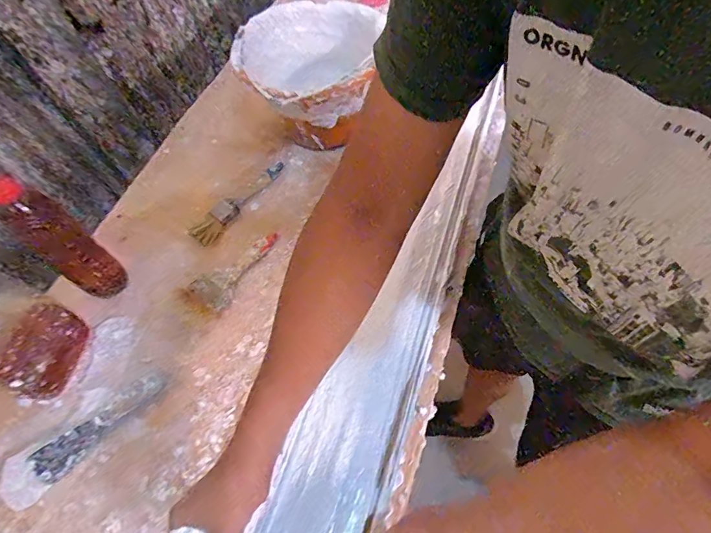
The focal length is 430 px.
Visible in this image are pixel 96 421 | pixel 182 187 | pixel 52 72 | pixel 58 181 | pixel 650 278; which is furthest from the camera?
pixel 58 181

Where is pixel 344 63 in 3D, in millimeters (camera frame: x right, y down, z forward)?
(-18, -351, 753)

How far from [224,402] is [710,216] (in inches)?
22.00

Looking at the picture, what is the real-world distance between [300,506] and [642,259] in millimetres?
411

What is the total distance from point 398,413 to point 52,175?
1.151 metres

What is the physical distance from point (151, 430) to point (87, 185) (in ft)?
3.145

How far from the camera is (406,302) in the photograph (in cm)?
58.5

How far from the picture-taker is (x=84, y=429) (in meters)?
0.572

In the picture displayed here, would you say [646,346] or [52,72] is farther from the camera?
[52,72]

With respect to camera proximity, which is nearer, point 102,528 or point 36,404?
point 102,528

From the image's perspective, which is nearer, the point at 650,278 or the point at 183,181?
the point at 650,278

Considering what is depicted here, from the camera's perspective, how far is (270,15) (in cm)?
75.0

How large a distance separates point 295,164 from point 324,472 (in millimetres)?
516

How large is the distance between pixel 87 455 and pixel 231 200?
1.356ft

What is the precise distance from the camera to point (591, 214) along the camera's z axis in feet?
0.894

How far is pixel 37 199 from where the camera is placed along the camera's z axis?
1.170 meters

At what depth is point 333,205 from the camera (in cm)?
38.2

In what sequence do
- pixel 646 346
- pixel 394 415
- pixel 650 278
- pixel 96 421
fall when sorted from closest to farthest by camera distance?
pixel 650 278 < pixel 646 346 < pixel 394 415 < pixel 96 421

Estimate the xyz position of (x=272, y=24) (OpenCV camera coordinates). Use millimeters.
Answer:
(-138, -410, 748)

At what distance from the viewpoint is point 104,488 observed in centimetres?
54.5

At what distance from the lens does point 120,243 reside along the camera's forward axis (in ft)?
2.381

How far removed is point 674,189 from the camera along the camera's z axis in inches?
8.40

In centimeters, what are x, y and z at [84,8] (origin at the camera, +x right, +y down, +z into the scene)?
(-65.7, -62.9, 110.8)
